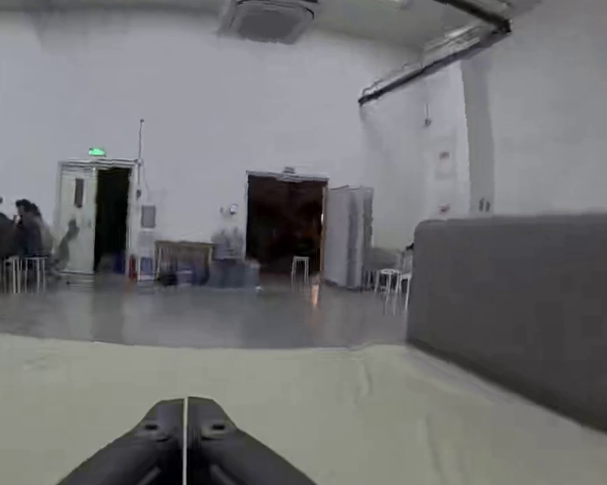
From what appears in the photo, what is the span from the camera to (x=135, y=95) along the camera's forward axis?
6.521m

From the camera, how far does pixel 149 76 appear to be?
21.625ft

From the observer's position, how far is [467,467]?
692 millimetres

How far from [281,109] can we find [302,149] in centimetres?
88.3

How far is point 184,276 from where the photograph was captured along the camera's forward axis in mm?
6392

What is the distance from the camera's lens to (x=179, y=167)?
271.40 inches

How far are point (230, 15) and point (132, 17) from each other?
3959 mm

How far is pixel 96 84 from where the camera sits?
6226 mm

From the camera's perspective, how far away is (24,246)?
161.82 inches

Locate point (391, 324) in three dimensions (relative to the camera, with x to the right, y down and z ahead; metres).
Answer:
(1.036, 0.926, 4.525)

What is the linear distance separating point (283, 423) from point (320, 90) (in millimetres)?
7858

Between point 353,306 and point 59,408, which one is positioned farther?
point 353,306

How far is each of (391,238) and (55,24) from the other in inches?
320.19

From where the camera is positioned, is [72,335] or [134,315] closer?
[72,335]

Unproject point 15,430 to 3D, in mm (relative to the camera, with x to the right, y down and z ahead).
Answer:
(-548, 399, 594)

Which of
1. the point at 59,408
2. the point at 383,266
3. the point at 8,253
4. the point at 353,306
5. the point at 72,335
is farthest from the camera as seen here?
the point at 383,266

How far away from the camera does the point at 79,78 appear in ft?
20.001

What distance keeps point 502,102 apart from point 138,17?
7.525 m

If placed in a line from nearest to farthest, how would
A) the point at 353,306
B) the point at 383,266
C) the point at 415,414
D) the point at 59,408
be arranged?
the point at 59,408 < the point at 415,414 < the point at 353,306 < the point at 383,266

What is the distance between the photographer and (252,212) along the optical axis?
7.752 m

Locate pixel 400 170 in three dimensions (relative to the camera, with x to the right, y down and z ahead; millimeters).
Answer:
(2170, -1520, 8623)

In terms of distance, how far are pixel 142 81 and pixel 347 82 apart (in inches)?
167.08

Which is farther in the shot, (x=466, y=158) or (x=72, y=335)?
(x=466, y=158)
